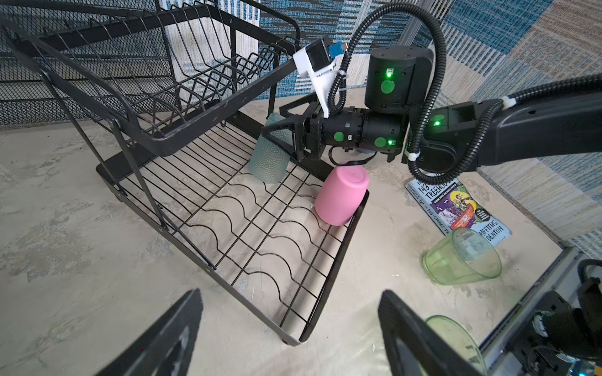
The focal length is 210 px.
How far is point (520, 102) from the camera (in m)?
0.213
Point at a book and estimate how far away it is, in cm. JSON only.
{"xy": [454, 210], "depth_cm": 49.0}
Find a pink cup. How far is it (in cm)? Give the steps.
Pixel: (339, 197)
Edges: (326, 222), (356, 165)
Span in pixels = sqrt((356 - 326)^2 + (222 - 165)^2) = 64 px
Actual span: about 11.5 cm
Depth = focal length * actual span / span in pixels = 210 * 11.5 / 64 = 37.7 cm
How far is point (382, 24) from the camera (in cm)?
69.3
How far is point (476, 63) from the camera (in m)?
0.627
